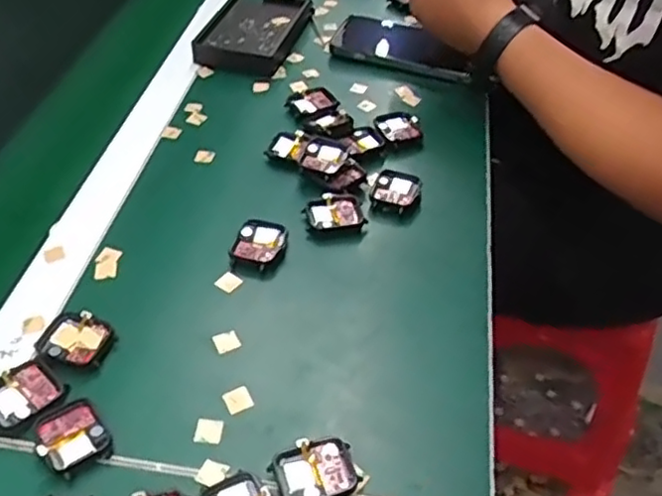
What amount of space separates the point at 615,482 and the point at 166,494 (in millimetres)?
1029

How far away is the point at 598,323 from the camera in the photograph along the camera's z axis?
0.83 meters

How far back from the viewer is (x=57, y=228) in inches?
21.04

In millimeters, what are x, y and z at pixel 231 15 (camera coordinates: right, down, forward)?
(-110, -258, 744)

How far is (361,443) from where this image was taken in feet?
1.30

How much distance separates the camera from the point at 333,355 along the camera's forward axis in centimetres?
44.3

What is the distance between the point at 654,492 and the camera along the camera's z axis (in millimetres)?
1157

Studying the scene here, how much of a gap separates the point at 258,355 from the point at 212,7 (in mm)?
484

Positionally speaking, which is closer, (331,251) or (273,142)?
(331,251)

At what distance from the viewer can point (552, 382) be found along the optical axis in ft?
4.38

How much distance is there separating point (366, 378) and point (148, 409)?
138mm

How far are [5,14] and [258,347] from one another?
1.61 meters

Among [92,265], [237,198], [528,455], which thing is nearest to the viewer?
[92,265]

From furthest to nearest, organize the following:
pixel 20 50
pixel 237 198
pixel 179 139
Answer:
pixel 20 50 > pixel 179 139 > pixel 237 198

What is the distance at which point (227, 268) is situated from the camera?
498mm

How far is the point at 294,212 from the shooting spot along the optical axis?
0.54 m

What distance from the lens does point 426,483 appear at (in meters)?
0.39

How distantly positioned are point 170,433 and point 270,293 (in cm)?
12.5

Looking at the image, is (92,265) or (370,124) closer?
(92,265)

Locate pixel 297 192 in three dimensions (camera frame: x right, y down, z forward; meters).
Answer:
(-0.028, -0.045, 0.551)

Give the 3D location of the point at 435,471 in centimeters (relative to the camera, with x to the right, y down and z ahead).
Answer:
(6.1, 13.1, 39.2)

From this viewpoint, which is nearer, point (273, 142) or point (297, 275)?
point (297, 275)

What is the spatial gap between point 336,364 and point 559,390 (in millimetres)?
1010
